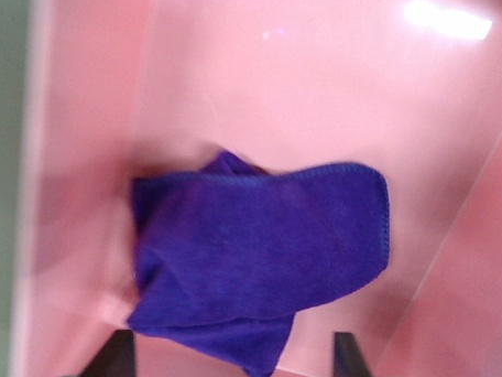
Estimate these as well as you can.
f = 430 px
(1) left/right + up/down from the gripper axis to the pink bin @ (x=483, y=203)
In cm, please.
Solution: It's 14.6 centimeters to the right and 4.2 centimeters up in the gripper's frame.
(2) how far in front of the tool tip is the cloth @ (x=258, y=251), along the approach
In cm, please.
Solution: 10.3 centimeters from the fingertips.
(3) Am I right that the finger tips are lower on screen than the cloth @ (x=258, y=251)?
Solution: Yes.
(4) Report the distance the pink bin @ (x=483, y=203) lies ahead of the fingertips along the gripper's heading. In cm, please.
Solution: Around 10.2 centimeters forward.
